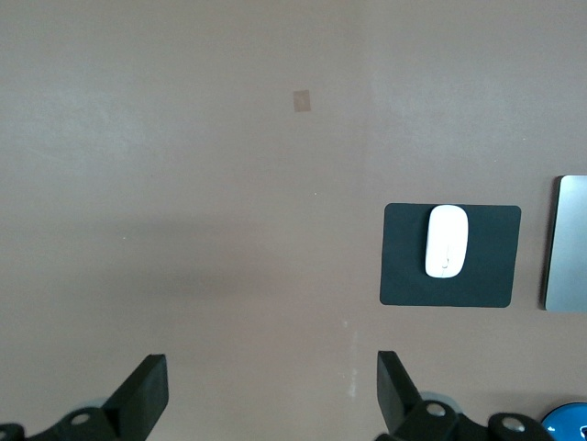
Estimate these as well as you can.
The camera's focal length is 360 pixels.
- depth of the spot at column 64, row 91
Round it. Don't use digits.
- Fifty-three centimetres
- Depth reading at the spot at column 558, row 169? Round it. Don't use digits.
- Fifty-three centimetres
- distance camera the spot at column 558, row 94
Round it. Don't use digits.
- Fifty-one centimetres
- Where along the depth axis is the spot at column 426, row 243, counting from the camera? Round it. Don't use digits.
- Fifty-five centimetres
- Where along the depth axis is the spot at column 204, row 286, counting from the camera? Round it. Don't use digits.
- Fifty-seven centimetres
